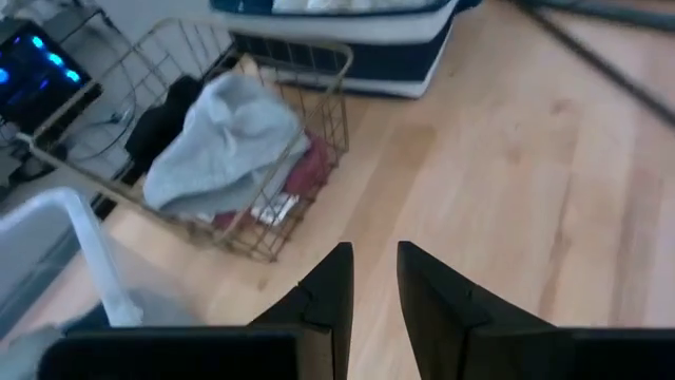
The nearer to the camera, of point (643,206) and point (566,82), is point (643,206).
The nearer to the camera, of the light grey cloth at (228,137) and point (465,34), is the light grey cloth at (228,137).
The nearer to the camera, of point (656,39) and point (447,248), is point (447,248).
The depth at point (264,260) is 35.8 cm.
The maroon cloth at (307,168) and point (465,34) are 31.2 cm apart.
The maroon cloth at (307,168) appears at a camera distance of 36.3 cm.
From where the picture was taken, point (315,257) is about 34.9 cm away.
